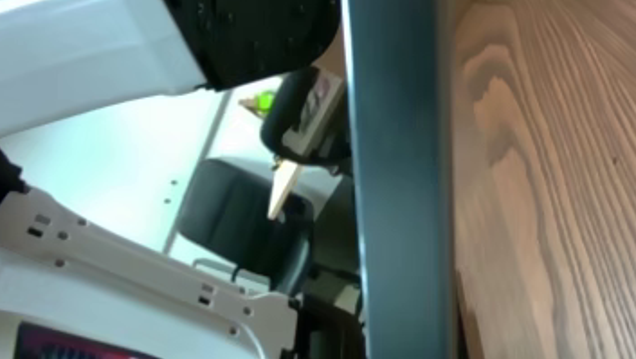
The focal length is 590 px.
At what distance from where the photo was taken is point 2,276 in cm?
34.4

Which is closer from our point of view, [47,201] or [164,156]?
[47,201]

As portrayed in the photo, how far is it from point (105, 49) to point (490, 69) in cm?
49.2

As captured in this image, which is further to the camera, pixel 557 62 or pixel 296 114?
pixel 296 114

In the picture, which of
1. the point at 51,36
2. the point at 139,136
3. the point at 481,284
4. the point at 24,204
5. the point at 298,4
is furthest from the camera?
the point at 139,136

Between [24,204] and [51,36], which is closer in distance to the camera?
[51,36]

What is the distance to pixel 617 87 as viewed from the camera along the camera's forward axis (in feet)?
1.384

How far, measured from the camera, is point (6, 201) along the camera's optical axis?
0.357 metres

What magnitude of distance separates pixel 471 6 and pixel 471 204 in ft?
1.113

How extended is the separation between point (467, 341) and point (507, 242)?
3.66 inches

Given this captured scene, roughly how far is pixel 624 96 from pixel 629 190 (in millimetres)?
82

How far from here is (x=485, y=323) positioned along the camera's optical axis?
0.472 m

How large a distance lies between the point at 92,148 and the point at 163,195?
0.357m

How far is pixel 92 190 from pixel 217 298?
2606 millimetres

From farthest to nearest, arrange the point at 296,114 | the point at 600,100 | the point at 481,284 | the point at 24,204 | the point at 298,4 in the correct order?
the point at 296,114 → the point at 481,284 → the point at 600,100 → the point at 24,204 → the point at 298,4

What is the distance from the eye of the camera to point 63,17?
0.249 meters

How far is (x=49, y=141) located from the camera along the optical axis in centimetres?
274.2

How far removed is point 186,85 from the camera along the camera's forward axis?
257 mm

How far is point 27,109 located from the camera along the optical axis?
27.8 cm

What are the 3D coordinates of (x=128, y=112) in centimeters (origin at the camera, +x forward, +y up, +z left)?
(268.4, 28.3, 80.5)

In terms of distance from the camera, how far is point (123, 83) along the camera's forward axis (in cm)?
26.2

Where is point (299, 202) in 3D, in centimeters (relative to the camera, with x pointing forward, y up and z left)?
(255.4, -10.5, 6.7)

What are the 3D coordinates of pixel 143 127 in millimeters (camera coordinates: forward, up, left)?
(2706, 223, 753)
